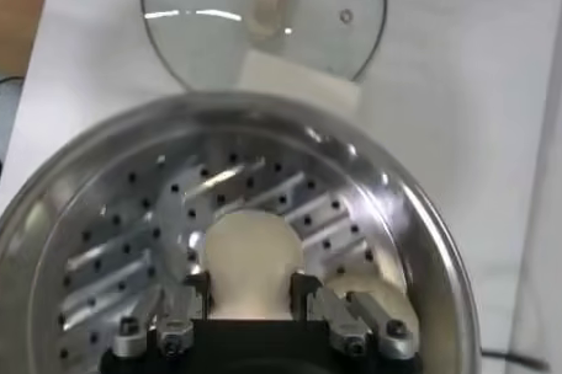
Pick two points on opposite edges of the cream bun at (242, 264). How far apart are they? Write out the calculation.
Actual size ≈ 5.5 cm
Endpoints: (203, 264), (301, 264)
Size in pixels = 301 − 203 = 98 px
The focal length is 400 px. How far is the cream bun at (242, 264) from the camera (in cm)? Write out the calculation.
Distance = focal length × actual size / size in pixels = 400 × 5.5 / 98 = 22.4 cm
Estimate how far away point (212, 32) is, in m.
0.464
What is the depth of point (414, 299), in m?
0.270
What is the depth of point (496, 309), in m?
0.451
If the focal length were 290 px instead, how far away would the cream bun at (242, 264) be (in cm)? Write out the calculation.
Distance = focal length × actual size / size in pixels = 290 × 5.5 / 98 = 16.3 cm
